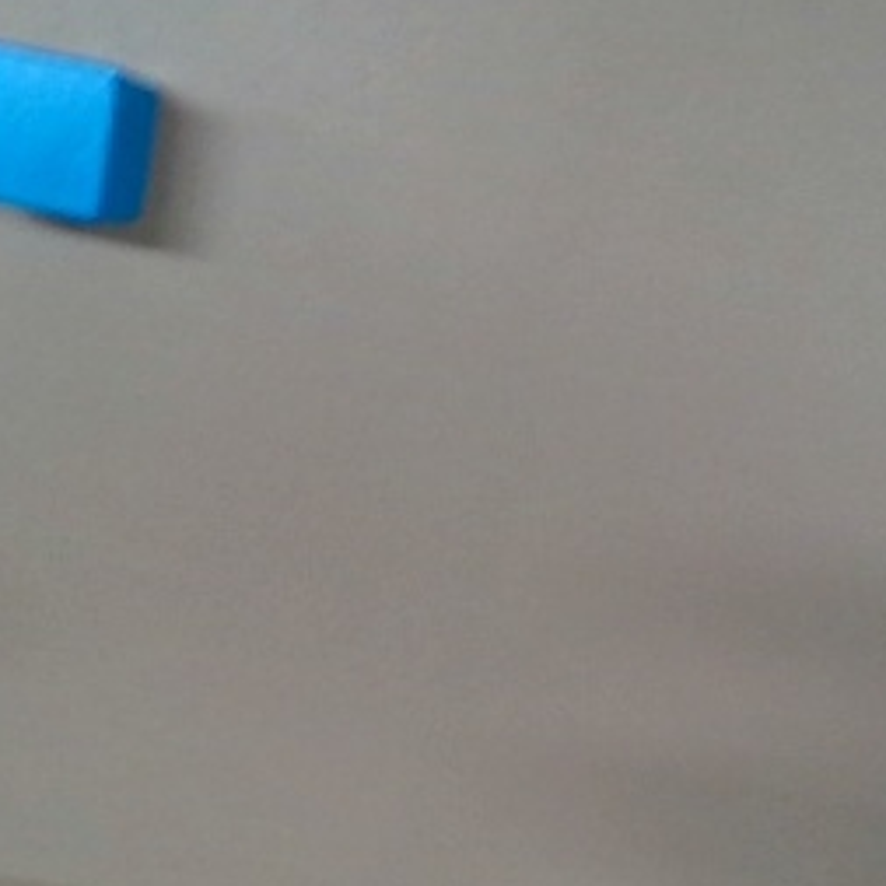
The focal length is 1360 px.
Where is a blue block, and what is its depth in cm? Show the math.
Location: (54, 127)
Edges: (37, 210), (71, 56)
Size in pixels = sqrt((71 - 37)^2 + (210 - 56)^2) = 158 px
True size ≈ 4.8 cm
Distance = focal length * true size / size in pixels = 1360 * 4.8 / 158 = 41.3 cm
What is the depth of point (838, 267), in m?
0.470
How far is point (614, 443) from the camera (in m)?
0.487
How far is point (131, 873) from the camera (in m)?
0.532
